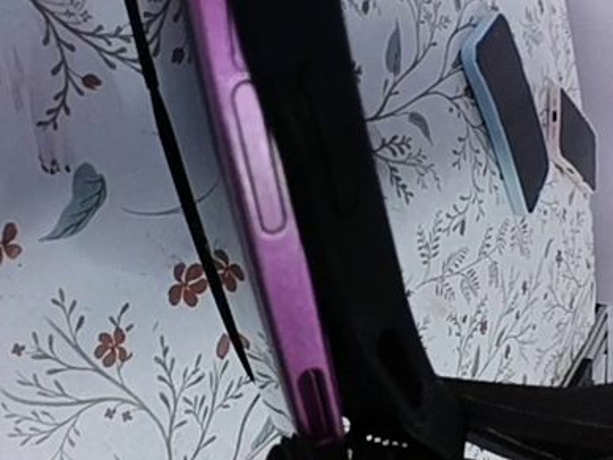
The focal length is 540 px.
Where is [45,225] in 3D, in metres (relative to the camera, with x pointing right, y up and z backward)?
(-0.078, 0.000, -0.149)

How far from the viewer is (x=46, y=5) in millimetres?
143

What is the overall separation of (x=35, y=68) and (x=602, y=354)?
2.466ft

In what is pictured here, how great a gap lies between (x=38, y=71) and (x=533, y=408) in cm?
15.9

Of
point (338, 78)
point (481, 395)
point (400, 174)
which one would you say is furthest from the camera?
point (400, 174)

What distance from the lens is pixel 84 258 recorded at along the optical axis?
159 mm

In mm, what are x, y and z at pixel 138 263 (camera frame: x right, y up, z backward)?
(-56, -11, -173)

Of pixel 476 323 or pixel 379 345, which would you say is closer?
pixel 379 345

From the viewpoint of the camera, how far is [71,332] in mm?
156

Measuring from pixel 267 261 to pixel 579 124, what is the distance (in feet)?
1.741

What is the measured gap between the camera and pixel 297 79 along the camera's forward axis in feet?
0.191

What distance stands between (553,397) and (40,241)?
0.469ft

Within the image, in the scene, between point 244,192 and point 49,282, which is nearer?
point 244,192

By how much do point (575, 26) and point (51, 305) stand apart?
63.7cm

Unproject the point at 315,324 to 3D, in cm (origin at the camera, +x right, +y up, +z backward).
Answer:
(0.1, -1.3, -7.4)

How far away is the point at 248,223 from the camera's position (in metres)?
0.064

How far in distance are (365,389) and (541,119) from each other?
43.0 cm

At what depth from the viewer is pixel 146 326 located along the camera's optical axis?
17.5cm

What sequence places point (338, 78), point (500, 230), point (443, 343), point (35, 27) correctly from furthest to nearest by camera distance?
point (500, 230)
point (443, 343)
point (35, 27)
point (338, 78)

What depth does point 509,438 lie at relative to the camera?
103 millimetres

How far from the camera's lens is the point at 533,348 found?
0.440 metres

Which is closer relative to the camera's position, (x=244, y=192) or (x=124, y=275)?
(x=244, y=192)

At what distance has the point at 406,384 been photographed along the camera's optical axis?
8.3 centimetres
